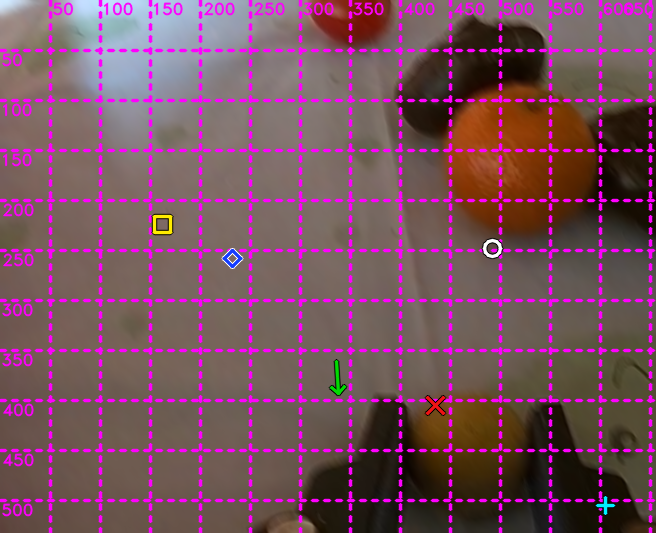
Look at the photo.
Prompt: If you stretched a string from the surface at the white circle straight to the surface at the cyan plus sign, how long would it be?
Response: 8.4 cm

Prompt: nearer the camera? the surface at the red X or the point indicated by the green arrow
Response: the surface at the red X

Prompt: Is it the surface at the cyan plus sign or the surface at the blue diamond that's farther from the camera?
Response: the surface at the blue diamond

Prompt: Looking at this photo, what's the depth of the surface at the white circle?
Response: 15.0 cm

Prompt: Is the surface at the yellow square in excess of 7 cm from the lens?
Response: yes

